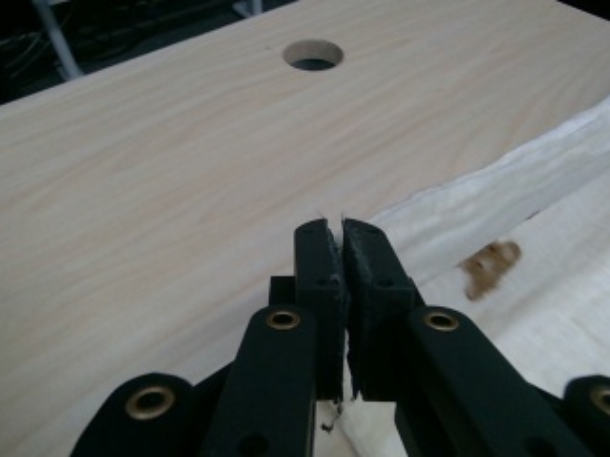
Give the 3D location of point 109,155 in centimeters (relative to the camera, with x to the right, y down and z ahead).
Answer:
(-12.5, -4.7, 26.2)

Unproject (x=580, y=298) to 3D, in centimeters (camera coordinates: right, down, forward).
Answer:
(13.5, 3.4, 20.4)

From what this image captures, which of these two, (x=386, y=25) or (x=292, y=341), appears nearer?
(x=292, y=341)

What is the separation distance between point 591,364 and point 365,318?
162 millimetres

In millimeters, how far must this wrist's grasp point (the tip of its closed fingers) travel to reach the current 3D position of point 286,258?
104

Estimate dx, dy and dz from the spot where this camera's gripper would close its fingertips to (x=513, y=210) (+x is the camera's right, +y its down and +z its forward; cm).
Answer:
(7.0, -1.4, 4.2)

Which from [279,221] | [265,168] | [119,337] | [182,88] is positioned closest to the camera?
[119,337]

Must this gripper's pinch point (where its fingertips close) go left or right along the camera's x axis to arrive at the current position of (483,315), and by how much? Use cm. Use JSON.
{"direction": "right", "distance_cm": 7.7}

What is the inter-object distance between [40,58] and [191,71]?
1.54 meters

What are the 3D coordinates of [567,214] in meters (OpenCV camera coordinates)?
(0.149, -0.008, 0.236)

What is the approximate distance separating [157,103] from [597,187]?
29.3 cm

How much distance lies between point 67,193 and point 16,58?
64.34 inches

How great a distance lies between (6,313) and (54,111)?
15.8 cm

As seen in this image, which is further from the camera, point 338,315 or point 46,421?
point 46,421

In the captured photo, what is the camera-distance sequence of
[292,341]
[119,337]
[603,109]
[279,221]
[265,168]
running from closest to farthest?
1. [292,341]
2. [603,109]
3. [119,337]
4. [279,221]
5. [265,168]

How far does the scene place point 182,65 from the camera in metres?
0.33

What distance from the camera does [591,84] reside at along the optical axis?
31.4cm

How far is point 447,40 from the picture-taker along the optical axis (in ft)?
1.16

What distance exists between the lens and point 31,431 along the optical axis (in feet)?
0.54

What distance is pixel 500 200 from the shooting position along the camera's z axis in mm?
148

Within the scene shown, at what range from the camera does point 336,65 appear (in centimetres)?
34.5

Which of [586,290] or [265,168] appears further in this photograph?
[265,168]

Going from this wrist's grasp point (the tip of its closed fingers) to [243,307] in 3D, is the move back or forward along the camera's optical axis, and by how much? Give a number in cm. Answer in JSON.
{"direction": "forward", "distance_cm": 8.4}

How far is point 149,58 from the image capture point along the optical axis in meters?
0.33

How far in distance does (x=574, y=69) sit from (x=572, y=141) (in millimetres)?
232

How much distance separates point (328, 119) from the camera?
28.6cm

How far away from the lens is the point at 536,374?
0.18 metres
